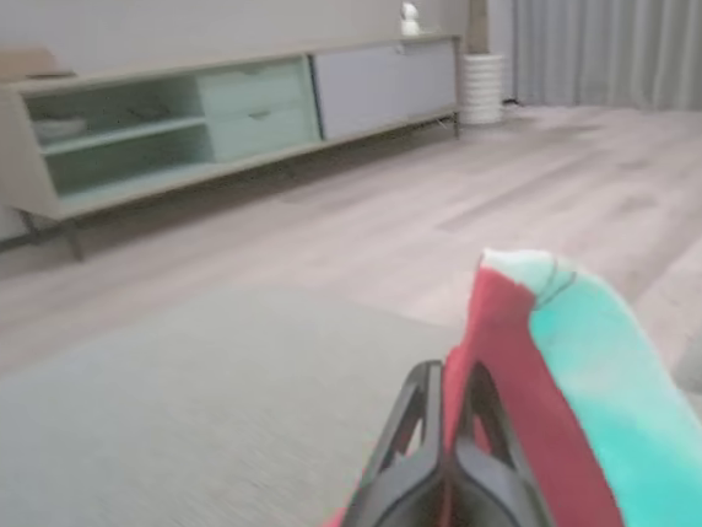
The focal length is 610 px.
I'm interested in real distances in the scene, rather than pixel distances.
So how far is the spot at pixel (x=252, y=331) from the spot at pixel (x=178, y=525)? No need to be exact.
0.2 m

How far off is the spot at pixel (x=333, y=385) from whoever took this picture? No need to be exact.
0.4 m

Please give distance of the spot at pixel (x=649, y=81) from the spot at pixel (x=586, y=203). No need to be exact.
1.9 m

